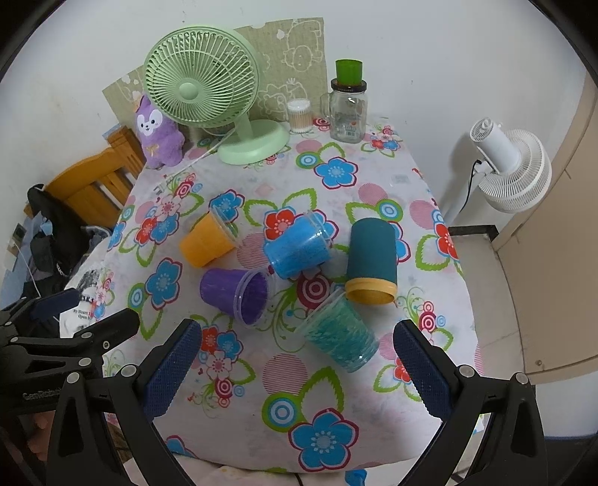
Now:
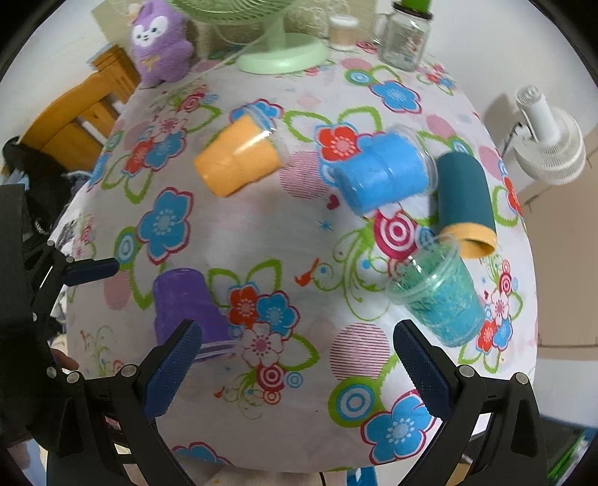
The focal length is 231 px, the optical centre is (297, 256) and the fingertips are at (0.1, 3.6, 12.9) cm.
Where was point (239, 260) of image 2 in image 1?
[208, 309]
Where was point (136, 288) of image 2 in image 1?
[143, 324]
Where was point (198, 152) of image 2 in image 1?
[186, 233]
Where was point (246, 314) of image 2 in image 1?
[210, 344]
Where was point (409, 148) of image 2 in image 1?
[311, 230]
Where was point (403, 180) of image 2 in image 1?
[306, 254]
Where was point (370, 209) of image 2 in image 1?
[290, 275]
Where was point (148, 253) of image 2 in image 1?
[152, 302]
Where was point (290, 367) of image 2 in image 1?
[236, 381]
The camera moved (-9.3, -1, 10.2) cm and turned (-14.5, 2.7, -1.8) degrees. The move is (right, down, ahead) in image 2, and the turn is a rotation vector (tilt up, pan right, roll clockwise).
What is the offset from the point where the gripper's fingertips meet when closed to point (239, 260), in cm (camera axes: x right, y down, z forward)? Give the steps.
In image 1: (208, 309)
Lens distortion: too large to triangulate
Depth ~ 22.4 cm
Right of the camera = (x - centre x) * depth / focal length = (239 - 297) * 22.4 / 231 = -5.6 cm
Down from the camera = (y - centre y) * depth / focal length = (260 - 256) * 22.4 / 231 = 0.4 cm
Offset = (right, down, depth) - fingertips = (-5.6, 0.4, 22.4) - (0.1, 3.6, 12.9) = (-5.7, -3.2, 9.5) cm
Is that point where the fingertips would close? no
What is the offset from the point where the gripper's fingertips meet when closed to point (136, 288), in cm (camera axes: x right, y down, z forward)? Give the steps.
In image 1: (143, 324)
Lens distortion: too large to triangulate
Depth ~ 22.4 cm
Right of the camera ~ -19.1 cm
Down from the camera ~ 3.8 cm
Offset = (right, down, depth) - fingertips = (-19.1, 3.8, 22.4) - (0.1, 3.6, 12.9) = (-19.2, 0.2, 9.5) cm
Is that point where the fingertips would close? no
